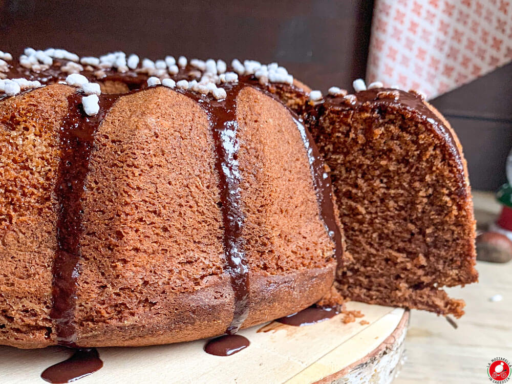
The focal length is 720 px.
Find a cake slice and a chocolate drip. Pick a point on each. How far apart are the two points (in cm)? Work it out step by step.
Cake slice: at (398, 198), depth ≈ 27.5 cm
Chocolate drip: at (72, 210), depth ≈ 23.1 cm
Gap across the image ≈ 11.3 cm
Depth gap = 27.5 - 23.1 = 4.4 cm
Total distance = √(gap across the image² + depth gap²) = √(11.3² + 4.4²) = 12.1 cm
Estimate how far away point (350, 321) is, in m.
0.269
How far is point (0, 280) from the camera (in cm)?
22.8
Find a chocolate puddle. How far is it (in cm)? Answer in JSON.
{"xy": [308, 316], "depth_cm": 27.2}
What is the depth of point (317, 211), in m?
0.270
